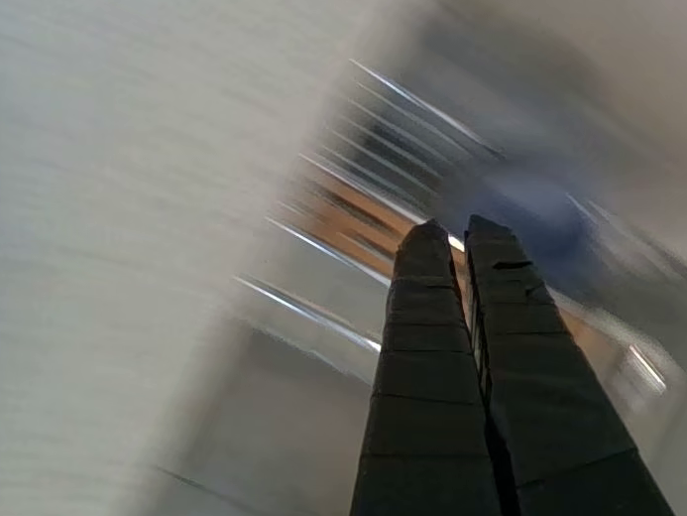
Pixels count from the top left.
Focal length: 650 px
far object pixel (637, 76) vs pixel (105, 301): Pixel (637, 76).
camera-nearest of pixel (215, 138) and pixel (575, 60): Pixel (215, 138).
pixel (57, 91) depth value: 0.192 metres.
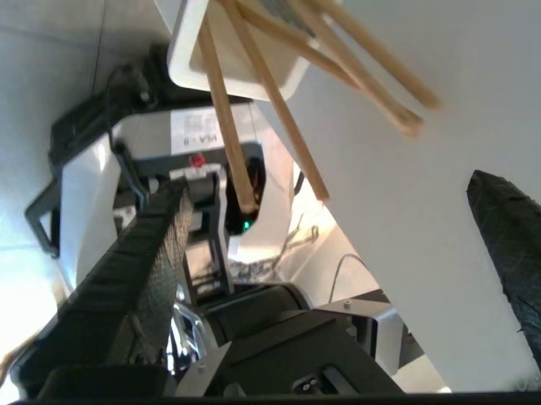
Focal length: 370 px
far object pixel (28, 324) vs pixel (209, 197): Pixel (28, 324).
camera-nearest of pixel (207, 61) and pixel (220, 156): Pixel (207, 61).
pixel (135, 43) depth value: 0.747 metres.
